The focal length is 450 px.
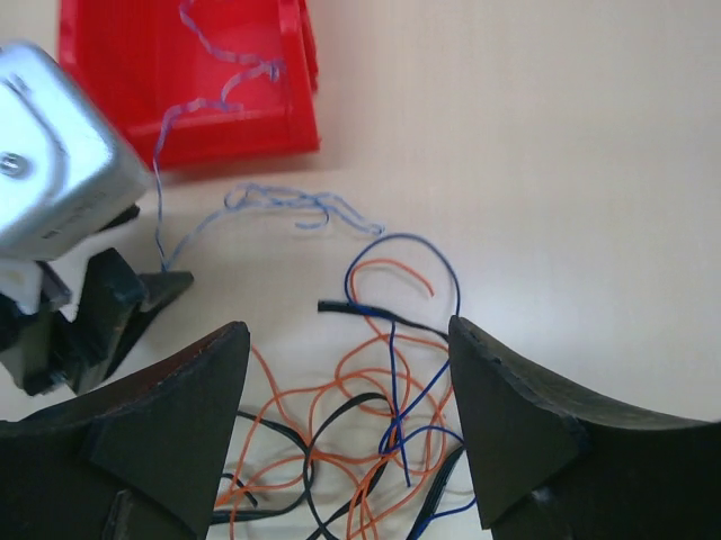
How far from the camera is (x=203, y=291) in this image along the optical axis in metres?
0.272

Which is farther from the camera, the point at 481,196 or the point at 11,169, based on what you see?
the point at 481,196

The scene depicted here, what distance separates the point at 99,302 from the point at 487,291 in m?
0.200

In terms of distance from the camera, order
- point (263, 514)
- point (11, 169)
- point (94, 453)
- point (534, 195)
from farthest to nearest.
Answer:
point (534, 195)
point (263, 514)
point (11, 169)
point (94, 453)

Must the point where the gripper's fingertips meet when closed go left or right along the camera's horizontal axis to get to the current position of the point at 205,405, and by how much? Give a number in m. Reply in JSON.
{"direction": "left", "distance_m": 0.033}

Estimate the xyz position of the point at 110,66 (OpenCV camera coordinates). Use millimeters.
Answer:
(-142, -116, 248)

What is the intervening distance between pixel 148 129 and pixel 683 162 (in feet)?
1.052

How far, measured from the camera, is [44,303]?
145 millimetres

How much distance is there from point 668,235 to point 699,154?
0.190ft

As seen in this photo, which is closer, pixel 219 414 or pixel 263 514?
pixel 219 414

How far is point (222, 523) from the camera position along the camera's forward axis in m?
0.246

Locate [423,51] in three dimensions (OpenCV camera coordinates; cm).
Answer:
(4.0, -14.9, 29.6)

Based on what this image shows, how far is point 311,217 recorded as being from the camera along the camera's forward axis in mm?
278

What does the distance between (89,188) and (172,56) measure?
23.7 centimetres

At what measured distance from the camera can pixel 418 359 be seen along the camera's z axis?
26.0 cm

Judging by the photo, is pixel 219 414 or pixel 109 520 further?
pixel 219 414

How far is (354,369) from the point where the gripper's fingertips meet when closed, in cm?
11.7

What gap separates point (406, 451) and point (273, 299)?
0.384ft

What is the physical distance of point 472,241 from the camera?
27.2cm

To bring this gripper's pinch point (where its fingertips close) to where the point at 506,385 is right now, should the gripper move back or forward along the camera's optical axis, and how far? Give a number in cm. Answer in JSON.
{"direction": "back", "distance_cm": 5.9}

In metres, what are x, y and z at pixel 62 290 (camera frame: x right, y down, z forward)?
(-0.102, 0.006, 0.149)

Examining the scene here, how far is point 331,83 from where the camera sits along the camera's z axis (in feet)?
0.966

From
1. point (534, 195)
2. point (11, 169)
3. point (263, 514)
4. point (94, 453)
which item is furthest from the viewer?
point (534, 195)

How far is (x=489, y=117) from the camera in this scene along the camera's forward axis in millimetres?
286

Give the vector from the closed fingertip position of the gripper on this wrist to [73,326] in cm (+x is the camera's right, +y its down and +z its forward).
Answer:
(-11.4, 0.3, 3.3)

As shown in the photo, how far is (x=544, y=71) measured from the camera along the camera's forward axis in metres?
0.290

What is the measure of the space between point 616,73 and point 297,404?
0.292m
